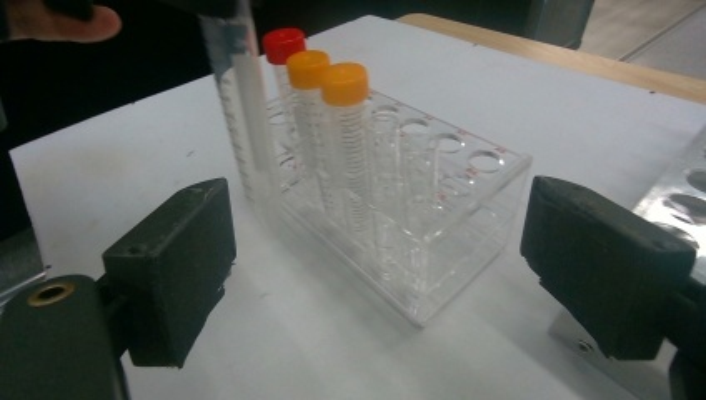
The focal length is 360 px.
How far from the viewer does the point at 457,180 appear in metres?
0.176

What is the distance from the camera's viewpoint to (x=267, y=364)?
18.9 centimetres

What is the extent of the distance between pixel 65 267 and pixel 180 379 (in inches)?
5.28

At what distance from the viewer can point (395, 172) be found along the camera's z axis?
0.610 ft

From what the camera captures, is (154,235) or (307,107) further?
(307,107)

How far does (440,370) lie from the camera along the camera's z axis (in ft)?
0.590

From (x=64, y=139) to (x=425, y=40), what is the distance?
43.8 centimetres

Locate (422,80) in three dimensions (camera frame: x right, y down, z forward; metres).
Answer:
(0.077, -0.132, 0.401)

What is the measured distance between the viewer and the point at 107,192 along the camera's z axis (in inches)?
12.00

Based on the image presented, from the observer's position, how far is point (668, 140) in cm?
29.1

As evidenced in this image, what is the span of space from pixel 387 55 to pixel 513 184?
1.064 feet

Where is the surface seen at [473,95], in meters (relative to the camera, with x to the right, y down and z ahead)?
(0.124, -0.106, 0.370)

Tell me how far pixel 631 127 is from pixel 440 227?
26.6 cm

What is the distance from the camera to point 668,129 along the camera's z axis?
303 mm

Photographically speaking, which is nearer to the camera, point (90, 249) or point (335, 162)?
point (335, 162)

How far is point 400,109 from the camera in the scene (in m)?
0.228

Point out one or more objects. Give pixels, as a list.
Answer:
- clear rack [465, 229]

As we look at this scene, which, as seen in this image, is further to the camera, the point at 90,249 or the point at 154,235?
the point at 90,249
